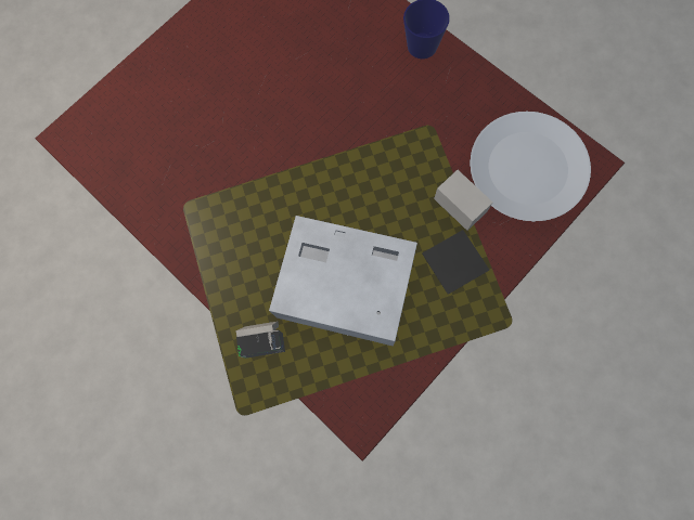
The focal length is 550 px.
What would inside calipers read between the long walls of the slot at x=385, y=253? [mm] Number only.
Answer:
16
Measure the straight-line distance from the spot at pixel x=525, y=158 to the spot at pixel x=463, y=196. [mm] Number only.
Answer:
164
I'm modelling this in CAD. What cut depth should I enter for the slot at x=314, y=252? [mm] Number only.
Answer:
21
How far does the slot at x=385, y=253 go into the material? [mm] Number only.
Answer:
27
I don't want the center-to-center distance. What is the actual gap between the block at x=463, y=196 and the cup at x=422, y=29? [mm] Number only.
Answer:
252
